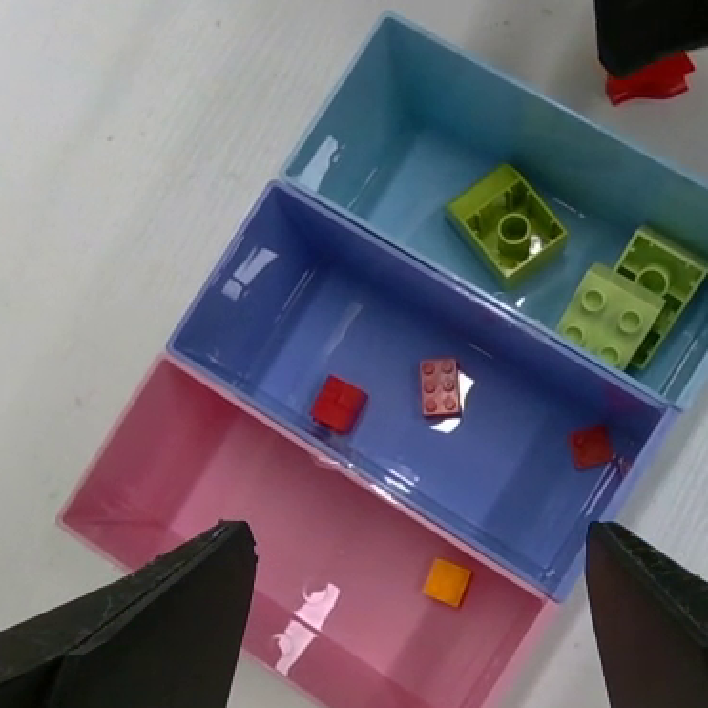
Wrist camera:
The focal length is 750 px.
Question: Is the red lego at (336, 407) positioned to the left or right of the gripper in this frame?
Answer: It's left for the red lego at (336, 407).

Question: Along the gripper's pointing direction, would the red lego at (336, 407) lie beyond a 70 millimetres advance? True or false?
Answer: true

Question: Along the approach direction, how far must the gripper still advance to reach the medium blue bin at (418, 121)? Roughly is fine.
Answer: 9 inches or so.

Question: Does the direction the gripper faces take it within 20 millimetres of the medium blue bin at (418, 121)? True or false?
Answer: false

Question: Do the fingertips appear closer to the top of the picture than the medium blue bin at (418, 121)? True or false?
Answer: False.

